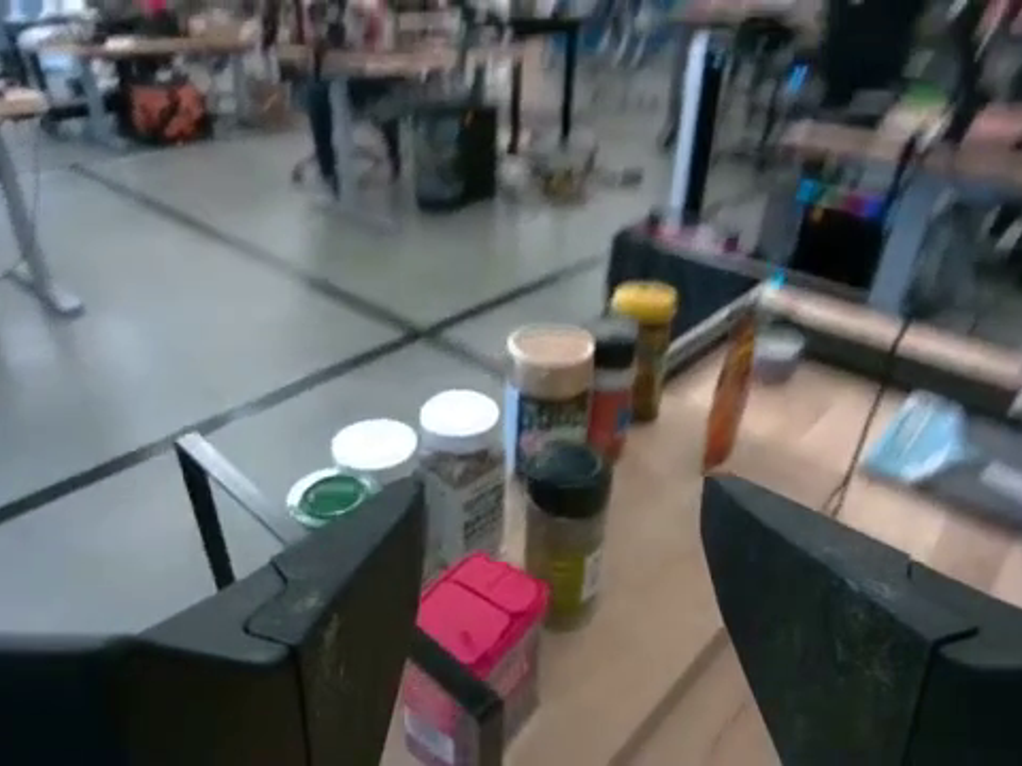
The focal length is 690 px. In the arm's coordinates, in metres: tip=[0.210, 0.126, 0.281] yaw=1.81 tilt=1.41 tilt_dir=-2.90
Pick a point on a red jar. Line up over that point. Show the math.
Red jar: at (480, 618)
Spot straight below the gripper: below the picture
Offset right in the picture ≈ -0.017 m
Offset up in the picture ≈ 0.129 m
Picture right, in the arm's axes = (cos(yaw), sin(yaw)) = (cos(1.81), sin(1.81)) = (-0.237, 0.972)
Picture up, in the arm's axes = (-sin(yaw), cos(yaw)) = (-0.972, -0.237)
Move = offset right * picture right + offset up * picture up = -0.017 * (-0.237, 0.972) + 0.129 * (-0.972, -0.237) = (-0.121, -0.047) m
Goal = tip + move = (0.210, 0.126) + (-0.121, -0.047) = (0.089, 0.079) m
Length of the move = sqrt((-0.121)^2 + (-0.047)^2) = 0.130 m
Already lined up (within 0.02 m)? 0.130 >= 0.02, so no
